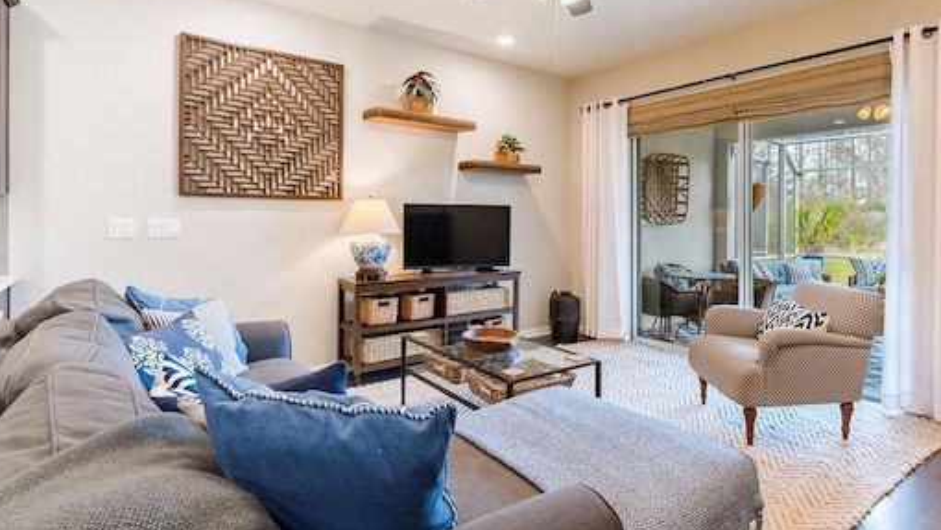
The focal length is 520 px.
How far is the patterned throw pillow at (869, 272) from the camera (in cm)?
369.2
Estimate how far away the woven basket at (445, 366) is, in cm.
277.8
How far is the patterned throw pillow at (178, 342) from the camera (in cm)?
176.9
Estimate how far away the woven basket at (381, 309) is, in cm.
373.0
